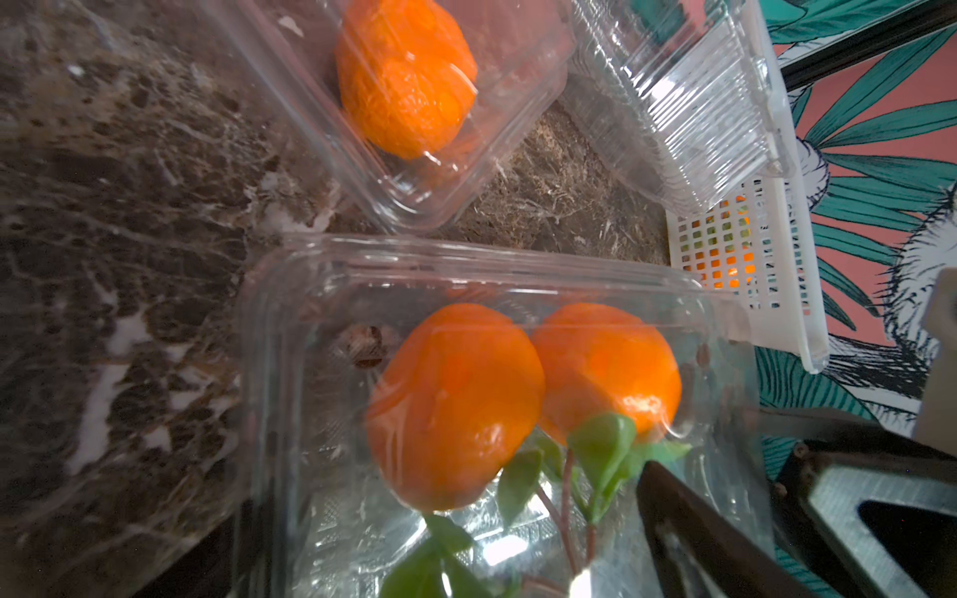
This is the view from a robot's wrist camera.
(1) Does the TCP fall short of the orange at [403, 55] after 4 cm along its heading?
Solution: Yep
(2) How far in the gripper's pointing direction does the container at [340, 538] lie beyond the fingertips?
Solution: 0.9 cm
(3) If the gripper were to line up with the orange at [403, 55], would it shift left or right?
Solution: Left
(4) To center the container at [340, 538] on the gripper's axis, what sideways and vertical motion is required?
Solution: Left by 4.8 cm / down by 4.4 cm
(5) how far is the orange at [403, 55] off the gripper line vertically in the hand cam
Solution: Up by 10.4 cm
